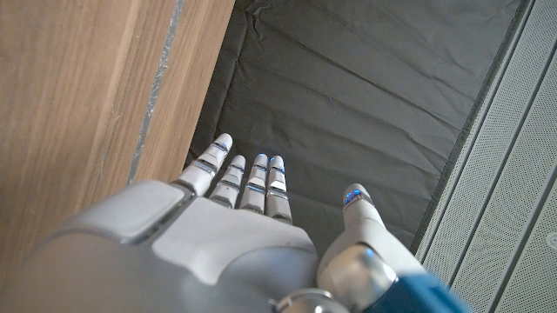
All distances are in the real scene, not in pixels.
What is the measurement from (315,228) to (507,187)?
1202 mm

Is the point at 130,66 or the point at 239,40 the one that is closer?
the point at 130,66

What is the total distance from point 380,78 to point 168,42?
562mm

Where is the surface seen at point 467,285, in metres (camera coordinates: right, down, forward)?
(1.030, 0.625, 1.078)

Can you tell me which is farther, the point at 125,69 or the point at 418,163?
the point at 418,163

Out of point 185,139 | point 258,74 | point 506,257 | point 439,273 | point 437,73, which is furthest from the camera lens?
point 439,273

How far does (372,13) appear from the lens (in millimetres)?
559

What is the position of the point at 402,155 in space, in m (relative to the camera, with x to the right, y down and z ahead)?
(0.393, -0.025, 0.634)

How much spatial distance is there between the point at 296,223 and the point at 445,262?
1219 millimetres

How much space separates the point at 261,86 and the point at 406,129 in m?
0.474

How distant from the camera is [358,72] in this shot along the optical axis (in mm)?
575

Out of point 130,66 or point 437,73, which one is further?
point 437,73

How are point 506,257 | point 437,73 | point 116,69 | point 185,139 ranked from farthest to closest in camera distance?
point 506,257
point 437,73
point 185,139
point 116,69

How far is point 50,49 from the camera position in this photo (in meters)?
0.134

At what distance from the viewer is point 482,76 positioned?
0.639 m

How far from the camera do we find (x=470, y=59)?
24.60 inches

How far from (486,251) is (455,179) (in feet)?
1.453

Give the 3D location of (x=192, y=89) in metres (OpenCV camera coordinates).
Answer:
(-0.189, -0.144, 0.413)

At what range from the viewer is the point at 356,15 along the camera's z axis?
0.553 metres

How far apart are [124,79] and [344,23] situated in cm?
56.2

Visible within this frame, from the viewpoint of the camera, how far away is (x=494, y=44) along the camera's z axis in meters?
0.630

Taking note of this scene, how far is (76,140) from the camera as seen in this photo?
0.581ft

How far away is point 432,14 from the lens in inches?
23.08
